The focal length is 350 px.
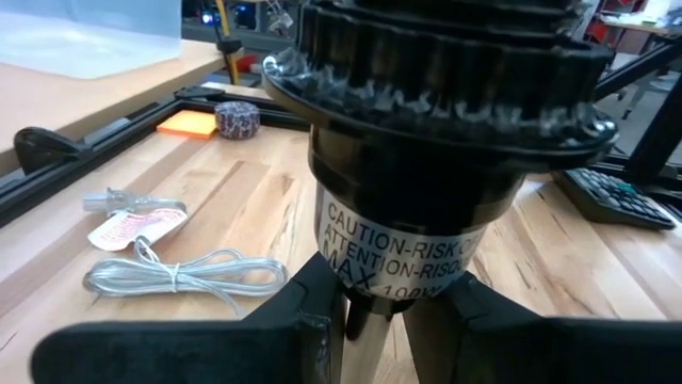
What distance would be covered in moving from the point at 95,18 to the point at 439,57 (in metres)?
0.698

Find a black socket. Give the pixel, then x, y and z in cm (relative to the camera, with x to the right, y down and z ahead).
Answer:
(427, 182), at (1.4, -0.2, 5.6)

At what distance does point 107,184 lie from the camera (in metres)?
0.306

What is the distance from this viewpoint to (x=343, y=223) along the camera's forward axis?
0.220ft

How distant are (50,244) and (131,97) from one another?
23.1cm

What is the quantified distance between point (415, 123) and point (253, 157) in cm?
34.6

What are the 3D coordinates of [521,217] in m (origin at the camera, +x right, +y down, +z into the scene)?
(0.182, 0.023, 0.352)

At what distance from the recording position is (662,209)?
373mm

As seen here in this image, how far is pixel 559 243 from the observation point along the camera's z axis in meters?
0.322

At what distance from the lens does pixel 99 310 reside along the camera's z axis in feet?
0.676

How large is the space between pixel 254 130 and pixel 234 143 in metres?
0.033

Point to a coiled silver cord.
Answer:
(182, 278)

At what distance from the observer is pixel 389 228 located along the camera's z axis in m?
0.062

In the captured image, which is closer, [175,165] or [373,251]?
[373,251]

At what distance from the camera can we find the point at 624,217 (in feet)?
1.162

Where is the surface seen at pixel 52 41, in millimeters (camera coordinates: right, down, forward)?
(-412, -218, 484)

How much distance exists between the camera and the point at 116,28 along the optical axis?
1.887ft

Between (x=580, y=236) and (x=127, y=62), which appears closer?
(x=580, y=236)
